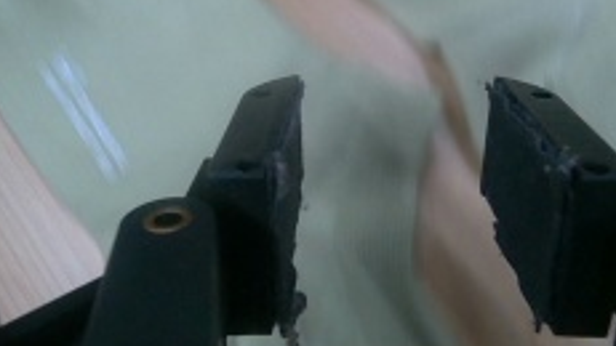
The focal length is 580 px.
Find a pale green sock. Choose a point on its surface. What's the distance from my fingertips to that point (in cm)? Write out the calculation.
Where the fingertips would meet: at (383, 134), depth: about 11.2 cm
Pale green sock: at (121, 35), depth: about 17.0 cm
Forward = object depth - fingertip depth = 17.0 - 11.2 = 5.8 cm
Right of the fingertips: about -7.2 cm
Down from the fingertips: about -2.6 cm
Total distance = sqrt(forward^2 + right^2 + down^2) = sqrt(5.8^2 + (-7.2)^2 + (-2.6)^2) = 9.6 cm
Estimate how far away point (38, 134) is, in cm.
16.2
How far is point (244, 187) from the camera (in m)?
0.074
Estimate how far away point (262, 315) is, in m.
0.076
